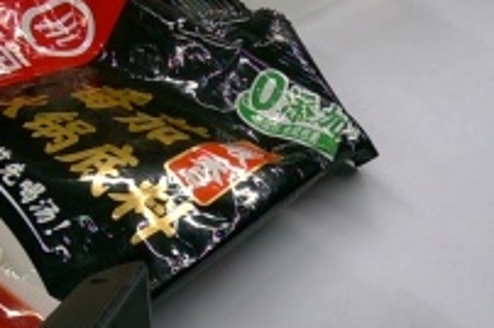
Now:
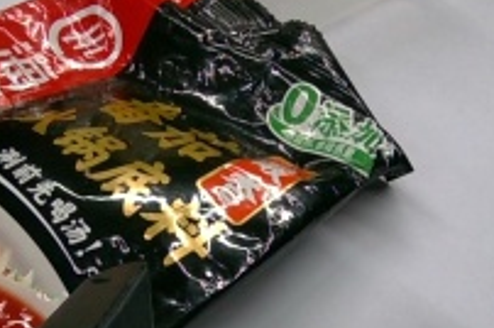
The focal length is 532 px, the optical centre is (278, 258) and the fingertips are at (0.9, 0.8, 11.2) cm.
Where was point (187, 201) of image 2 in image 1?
[154, 183]
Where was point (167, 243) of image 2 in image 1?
[135, 222]
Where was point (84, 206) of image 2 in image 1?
[53, 187]
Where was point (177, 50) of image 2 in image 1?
[148, 38]
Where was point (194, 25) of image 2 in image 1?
[165, 13]
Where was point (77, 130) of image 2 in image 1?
[47, 115]
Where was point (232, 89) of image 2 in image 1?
[203, 76]
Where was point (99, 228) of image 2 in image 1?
[67, 208]
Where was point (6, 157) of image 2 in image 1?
out of view
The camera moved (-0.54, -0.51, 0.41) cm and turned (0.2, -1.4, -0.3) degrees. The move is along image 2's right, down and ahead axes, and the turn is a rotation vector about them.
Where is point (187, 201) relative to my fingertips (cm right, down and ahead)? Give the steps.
In image 1: (154, 183)
Lens distortion: small
Corrected for the turn = (154, 183) rotated by (-0.2, 1.4, 0.3) degrees = (168, 185)
Parallax in x = 168 - 187 = -19 px
Pixels from centre = 168 - 278 = -110 px
Depth = (focal length · move right - pixels from centre · move ahead) / parallax = (532 · (-0.54) - (-110) · 0.41) / (-19) = (-287.28 - (-45.1)) / (-19) = -242.18 / (-19) = 12.7 cm
Right of the camera = (x - centre x) · depth / focal length = (187 - 278) · 12.7 / 532 = -2.2 cm
Down from the camera = (y - centre y) · depth / focal length = (201 - 258) · 12.7 / 532 = -1.4 cm
From the fingertips = (right, down, depth) - fingertips = (-2.2, -1.4, 12.7) - (0.9, 0.8, 11.2) = (-3.1, -2.2, 1.5) cm
Would the fingertips close on that exact spot? no
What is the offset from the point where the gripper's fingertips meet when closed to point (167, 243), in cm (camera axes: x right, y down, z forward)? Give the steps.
In image 1: (135, 222)
Lens distortion: small
Corrected for the turn = (135, 222) rotated by (-0.2, 1.4, 0.3) degrees = (149, 223)
Parallax in y = 223 - 243 = -20 px
Pixels from centre = 223 - 258 = -35 px
Depth = (focal length · move down - pixels from centre · move ahead) / parallax = (532 · (-0.51) - (-35) · 0.41) / (-20) = (-271.32 - (-14.35)) / (-20) = -256.97 / (-20) = 12.8 cm
Right of the camera = (x - centre x) · depth / focal length = (167 - 278) · 12.8 / 532 = -2.7 cm
Down from the camera = (y - centre y) · depth / focal length = (243 - 258) · 12.8 / 532 = -0.4 cm
From the fingertips = (right, down, depth) - fingertips = (-2.7, -0.4, 12.8) - (0.9, 0.8, 11.2) = (-3.6, -1.2, 1.6) cm
Would the fingertips close on that exact spot? no
